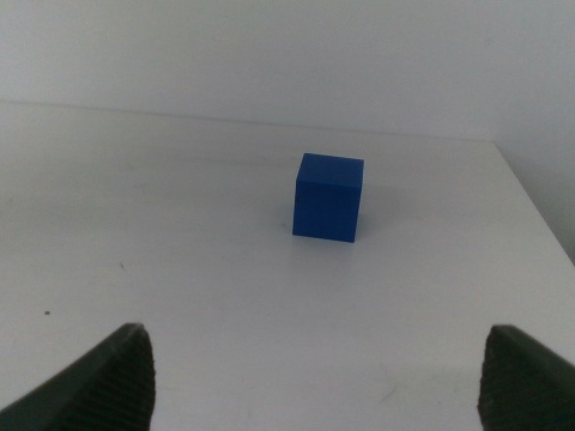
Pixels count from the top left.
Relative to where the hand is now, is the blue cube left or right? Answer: right
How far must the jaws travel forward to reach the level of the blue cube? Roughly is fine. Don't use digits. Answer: thirty centimetres
